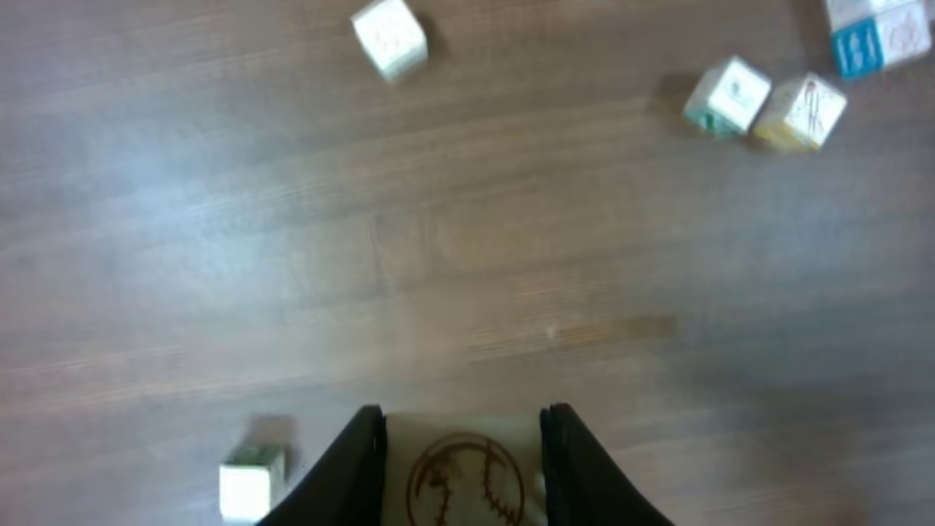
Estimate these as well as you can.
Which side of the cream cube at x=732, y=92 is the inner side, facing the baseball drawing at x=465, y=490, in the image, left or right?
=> Left
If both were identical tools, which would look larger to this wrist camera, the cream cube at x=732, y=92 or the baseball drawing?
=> The baseball drawing
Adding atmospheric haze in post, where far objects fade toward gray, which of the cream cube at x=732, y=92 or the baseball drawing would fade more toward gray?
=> The cream cube
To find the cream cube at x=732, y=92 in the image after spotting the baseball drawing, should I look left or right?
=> Right
